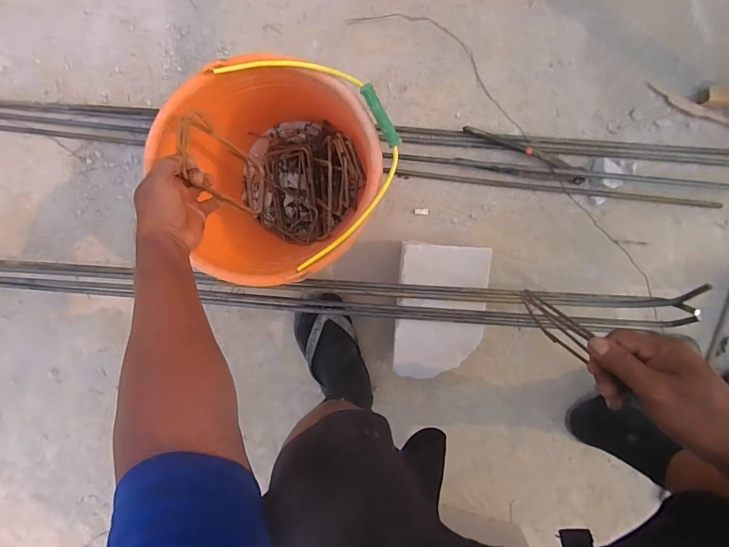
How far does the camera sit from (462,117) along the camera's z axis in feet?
2.40

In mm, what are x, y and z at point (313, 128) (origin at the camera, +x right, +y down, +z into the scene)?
(-92, -261, 705)

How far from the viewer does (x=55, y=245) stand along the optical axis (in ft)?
2.55

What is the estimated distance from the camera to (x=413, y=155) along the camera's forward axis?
28.84 inches

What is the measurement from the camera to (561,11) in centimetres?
70.1

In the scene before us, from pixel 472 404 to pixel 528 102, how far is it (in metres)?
0.58

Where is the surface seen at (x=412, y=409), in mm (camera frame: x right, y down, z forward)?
(92, 263, 754)

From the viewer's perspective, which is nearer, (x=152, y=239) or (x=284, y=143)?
(x=152, y=239)

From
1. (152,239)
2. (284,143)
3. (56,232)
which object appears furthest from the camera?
(56,232)

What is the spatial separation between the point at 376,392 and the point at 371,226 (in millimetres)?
319

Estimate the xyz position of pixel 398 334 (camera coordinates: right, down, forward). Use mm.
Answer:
(57, 102, 651)

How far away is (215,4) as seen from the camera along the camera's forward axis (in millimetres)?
741

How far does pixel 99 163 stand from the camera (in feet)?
2.52

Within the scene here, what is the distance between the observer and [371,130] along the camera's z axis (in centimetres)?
48.9

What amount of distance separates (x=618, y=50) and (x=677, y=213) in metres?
0.31

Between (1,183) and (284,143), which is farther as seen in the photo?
(1,183)

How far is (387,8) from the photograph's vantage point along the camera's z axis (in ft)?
2.36

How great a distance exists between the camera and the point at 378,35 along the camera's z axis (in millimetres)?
719

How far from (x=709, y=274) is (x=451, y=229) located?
472 millimetres

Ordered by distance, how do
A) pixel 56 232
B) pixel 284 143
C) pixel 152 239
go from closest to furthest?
pixel 152 239
pixel 284 143
pixel 56 232

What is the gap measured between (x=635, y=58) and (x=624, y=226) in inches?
11.83

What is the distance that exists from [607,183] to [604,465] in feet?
1.73

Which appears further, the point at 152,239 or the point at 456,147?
the point at 456,147
